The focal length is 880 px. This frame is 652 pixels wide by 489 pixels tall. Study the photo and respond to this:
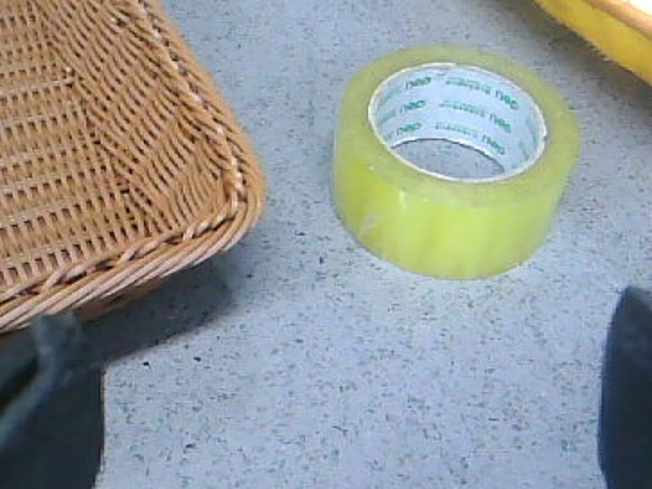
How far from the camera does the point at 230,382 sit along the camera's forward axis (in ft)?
1.167

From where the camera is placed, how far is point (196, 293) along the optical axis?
382 mm

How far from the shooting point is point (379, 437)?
1.126ft

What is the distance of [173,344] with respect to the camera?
14.36 inches

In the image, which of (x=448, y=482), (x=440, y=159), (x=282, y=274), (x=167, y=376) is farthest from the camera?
(x=440, y=159)

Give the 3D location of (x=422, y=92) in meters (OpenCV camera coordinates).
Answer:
(0.048, -0.075, 0.430)

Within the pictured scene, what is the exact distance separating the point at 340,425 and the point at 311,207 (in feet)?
0.377

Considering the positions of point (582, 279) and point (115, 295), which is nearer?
point (115, 295)

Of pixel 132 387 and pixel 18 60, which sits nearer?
pixel 132 387

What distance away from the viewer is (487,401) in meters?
0.357

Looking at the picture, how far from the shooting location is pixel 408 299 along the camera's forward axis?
0.389 metres

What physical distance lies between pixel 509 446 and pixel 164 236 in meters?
0.154

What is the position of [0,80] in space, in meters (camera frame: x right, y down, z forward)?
(-0.160, -0.082, 0.443)

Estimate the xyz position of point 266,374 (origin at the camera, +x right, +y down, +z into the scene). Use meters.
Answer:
(-0.023, 0.052, 0.359)

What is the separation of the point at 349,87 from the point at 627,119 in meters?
0.169

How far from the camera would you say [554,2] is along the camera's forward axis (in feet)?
1.568

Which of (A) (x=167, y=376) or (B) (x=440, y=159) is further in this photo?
(B) (x=440, y=159)

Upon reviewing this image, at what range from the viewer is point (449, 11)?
530 mm

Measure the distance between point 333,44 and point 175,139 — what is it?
6.45 inches

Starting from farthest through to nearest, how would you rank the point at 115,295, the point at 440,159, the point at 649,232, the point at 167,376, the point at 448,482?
1. the point at 440,159
2. the point at 649,232
3. the point at 167,376
4. the point at 448,482
5. the point at 115,295

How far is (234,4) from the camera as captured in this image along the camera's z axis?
0.523 m

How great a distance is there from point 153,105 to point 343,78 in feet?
0.445

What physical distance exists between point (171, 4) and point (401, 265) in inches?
8.98
